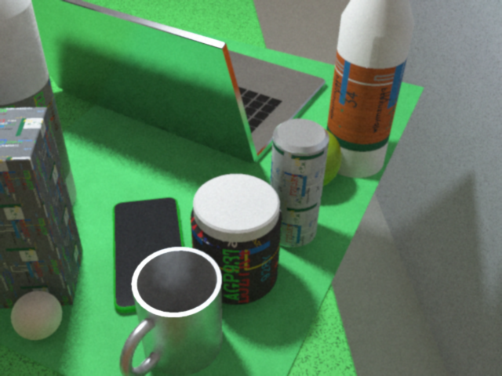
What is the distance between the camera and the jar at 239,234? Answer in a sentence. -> The image puts the jar at 239,234 at a depth of 49.2 cm.
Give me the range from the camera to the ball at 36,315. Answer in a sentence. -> From where the picture was taken, the ball at 36,315 is about 49.9 cm away.
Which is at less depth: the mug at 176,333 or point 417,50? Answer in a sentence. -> Out of the mug at 176,333 and point 417,50, closest to the camera is the mug at 176,333.
